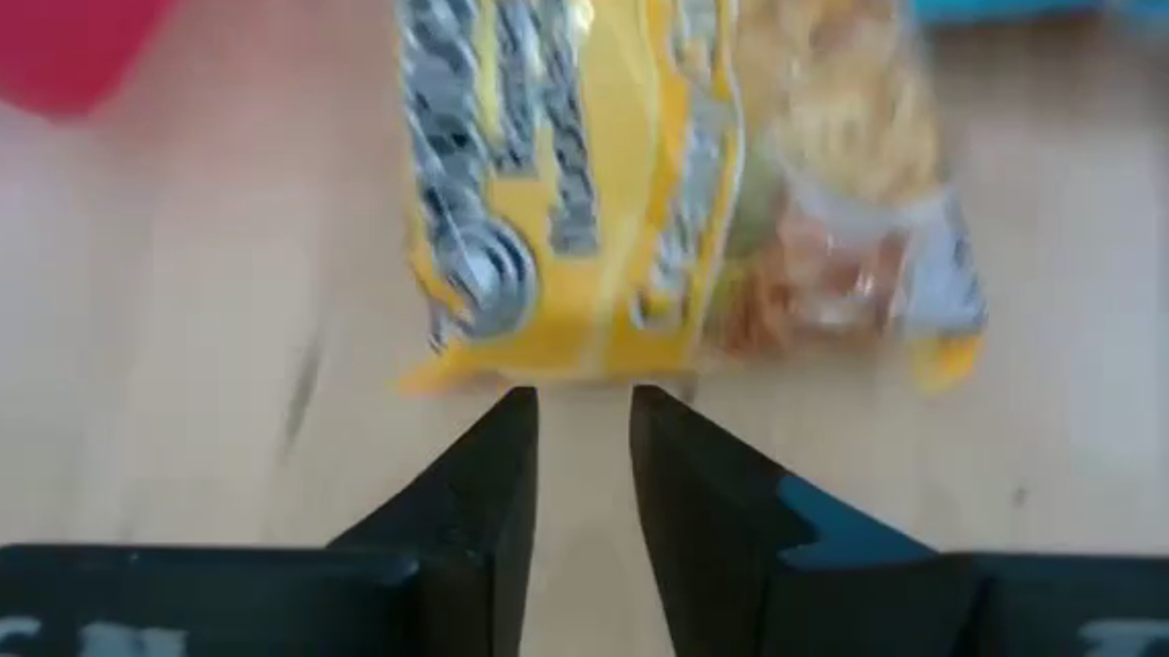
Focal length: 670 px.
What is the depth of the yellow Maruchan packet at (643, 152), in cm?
12.4
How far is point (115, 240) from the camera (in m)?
0.173
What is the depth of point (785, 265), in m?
0.120
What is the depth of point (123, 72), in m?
0.181
